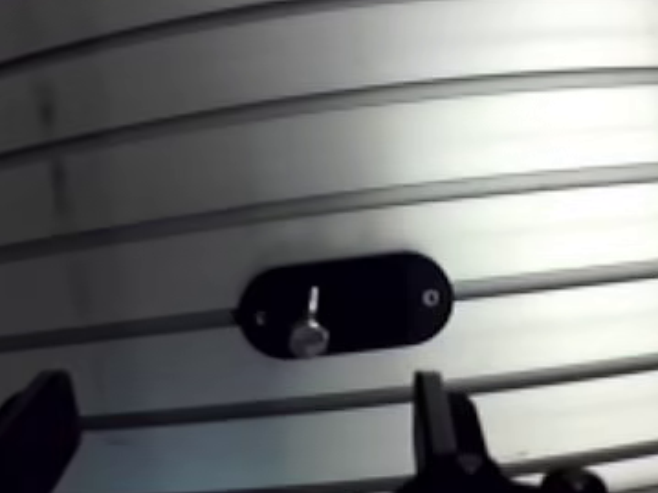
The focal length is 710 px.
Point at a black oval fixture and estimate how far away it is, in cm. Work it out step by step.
Position in the image: (354, 305)
Endpoints: (237, 318), (450, 294)
Span in pixels = √((450 − 237)² + (318 − 294)²) = 214 px
True span ≈ 10.4 cm
Distance = focal length × true span / span in pixels = 710 × 10.4 / 214 = 34.5 cm
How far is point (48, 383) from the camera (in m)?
0.155
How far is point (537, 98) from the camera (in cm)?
32.7
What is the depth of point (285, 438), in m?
0.363
